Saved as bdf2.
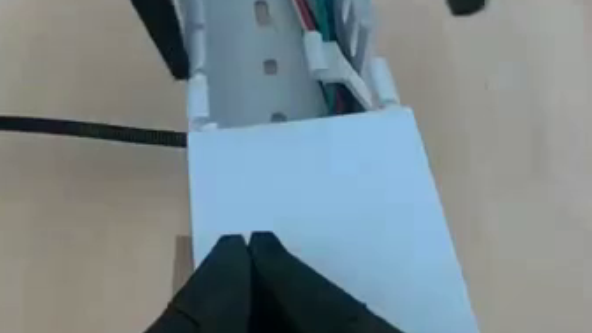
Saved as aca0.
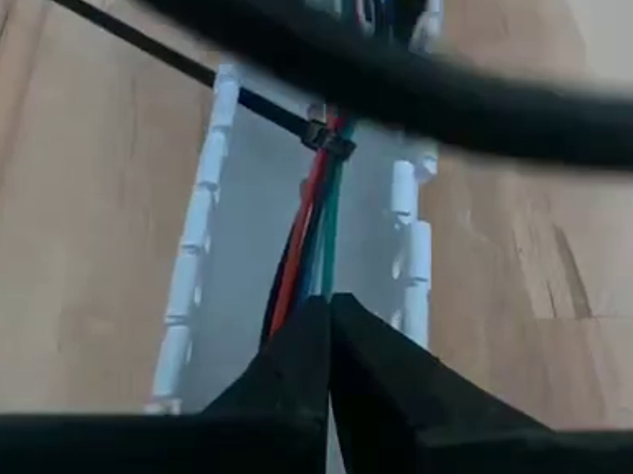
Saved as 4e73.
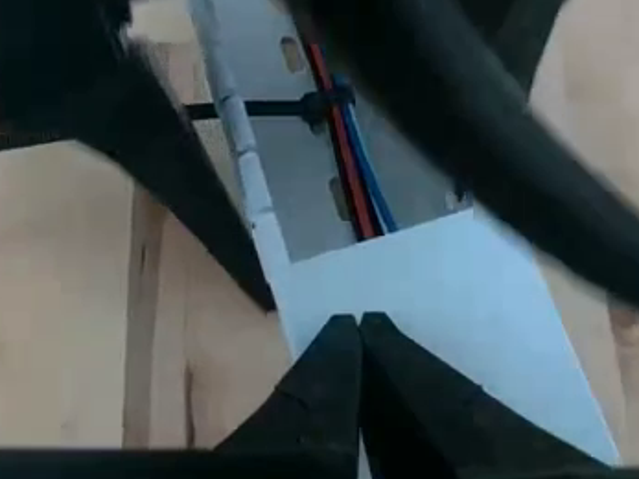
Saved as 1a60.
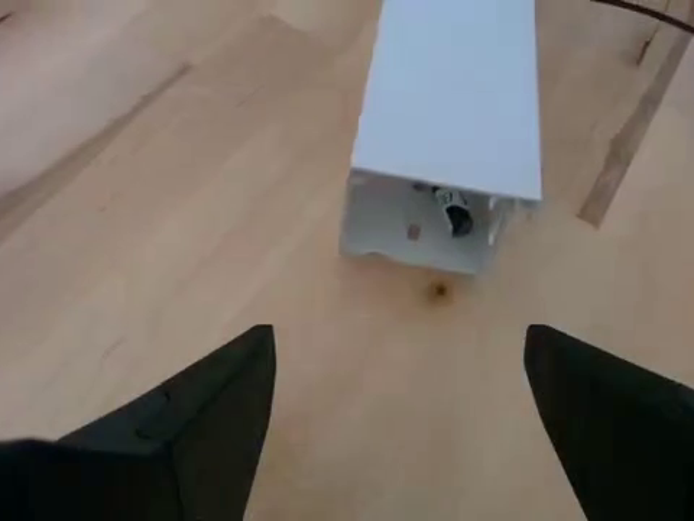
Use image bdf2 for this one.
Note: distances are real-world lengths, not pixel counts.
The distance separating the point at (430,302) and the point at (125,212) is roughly 86 mm.
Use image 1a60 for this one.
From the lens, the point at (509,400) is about 149 mm away.
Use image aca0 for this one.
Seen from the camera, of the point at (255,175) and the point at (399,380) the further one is the point at (255,175).
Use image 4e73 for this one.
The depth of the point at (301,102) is 179 mm.
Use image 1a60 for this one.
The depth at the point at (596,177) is 195 mm.
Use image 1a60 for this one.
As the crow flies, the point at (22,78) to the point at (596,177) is 244 mm.
